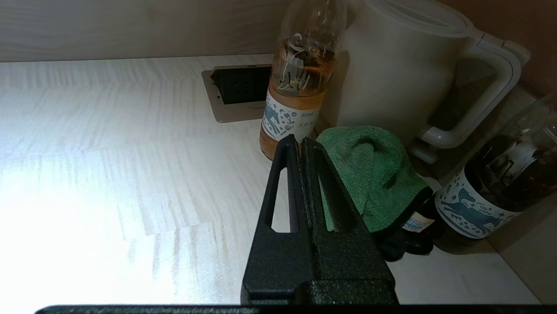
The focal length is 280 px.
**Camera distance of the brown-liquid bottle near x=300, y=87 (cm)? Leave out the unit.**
29.1

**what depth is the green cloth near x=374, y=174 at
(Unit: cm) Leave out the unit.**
29.6

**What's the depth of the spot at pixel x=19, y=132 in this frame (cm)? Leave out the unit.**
32.3

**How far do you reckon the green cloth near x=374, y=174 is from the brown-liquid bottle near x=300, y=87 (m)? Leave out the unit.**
0.120

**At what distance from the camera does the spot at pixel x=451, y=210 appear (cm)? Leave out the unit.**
28.6

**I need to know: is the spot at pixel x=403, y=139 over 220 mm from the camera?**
Yes.

